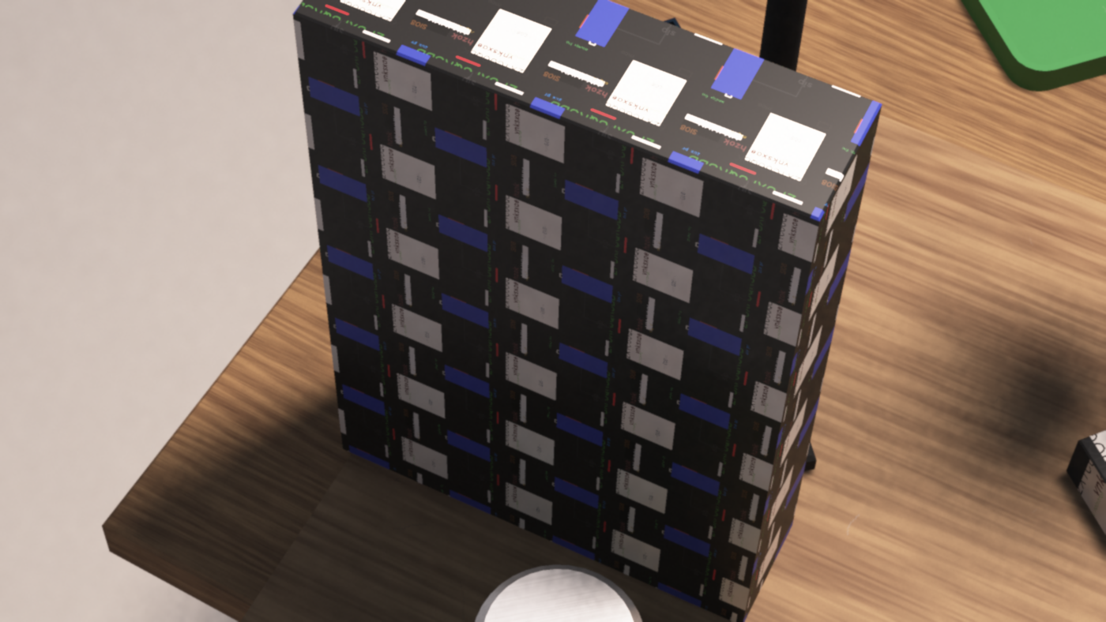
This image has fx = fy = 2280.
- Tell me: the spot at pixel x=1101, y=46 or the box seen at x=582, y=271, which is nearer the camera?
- The box seen at x=582, y=271.
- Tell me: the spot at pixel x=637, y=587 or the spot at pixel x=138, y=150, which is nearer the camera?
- The spot at pixel x=637, y=587.
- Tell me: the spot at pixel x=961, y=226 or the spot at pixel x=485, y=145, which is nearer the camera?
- The spot at pixel x=485, y=145.
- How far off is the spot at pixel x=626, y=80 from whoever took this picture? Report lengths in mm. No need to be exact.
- 782 mm.
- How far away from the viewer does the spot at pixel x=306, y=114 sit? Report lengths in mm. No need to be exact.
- 843 mm.
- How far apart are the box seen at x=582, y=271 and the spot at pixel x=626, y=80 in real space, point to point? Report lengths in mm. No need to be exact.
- 87 mm.
